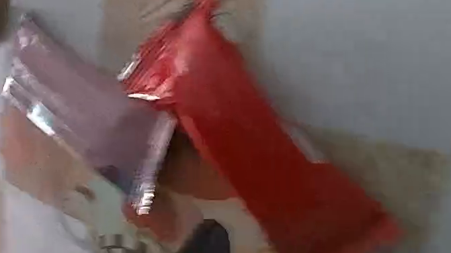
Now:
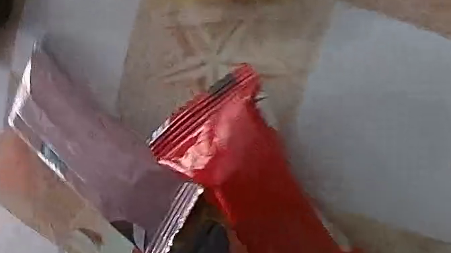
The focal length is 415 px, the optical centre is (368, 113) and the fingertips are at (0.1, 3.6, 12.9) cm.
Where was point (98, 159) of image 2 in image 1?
[81, 107]
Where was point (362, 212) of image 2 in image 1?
[339, 127]
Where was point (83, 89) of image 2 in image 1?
[66, 46]
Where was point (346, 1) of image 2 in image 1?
out of view
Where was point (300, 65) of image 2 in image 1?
out of view
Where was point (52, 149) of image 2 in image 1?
[40, 107]
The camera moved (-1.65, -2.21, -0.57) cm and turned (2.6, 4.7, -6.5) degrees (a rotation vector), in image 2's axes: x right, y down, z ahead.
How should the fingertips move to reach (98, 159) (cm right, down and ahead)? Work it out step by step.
Match in image 1: (81, 107)
Lens distortion: too large to triangulate
Depth: about 11.2 cm
Right of the camera: about -8.6 cm
Down from the camera: about 1.5 cm
Offset = (right, down, depth) - fingertips = (-8.6, 1.5, 11.2) - (0.1, 3.6, 12.9) = (-8.7, -2.1, -1.7) cm
Between the fingers? no
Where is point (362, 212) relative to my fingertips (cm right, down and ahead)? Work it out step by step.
Match in image 1: (339, 127)
Lens distortion: small
Without the rotation = (339, 127) rotated by (-2.6, -4.7, 6.5) degrees = (302, 141)
Parallax in y = 141 - 212 = -71 px
Pixels from centre = 141 - 113 = 28 px
Depth = (focal length * move down - pixels from centre * move ahead) / parallax = (415 * (-2.21) - 28 * (-0.57)) / (-71) = (-917.15 - (-15.96)) / (-71) = -901.19 / (-71) = 12.7 cm
Right of the camera = (x - centre x) * depth / focal length = (362 - 368) * 12.7 / 415 = -0.2 cm
Down from the camera = (y - centre y) * depth / focal length = (212 - 113) * 12.7 / 415 = 3.0 cm
Offset = (right, down, depth) - fingertips = (-0.2, 3.0, 12.7) - (0.1, 3.6, 12.9) = (-0.3, -0.6, -0.2) cm
Between the fingers? yes
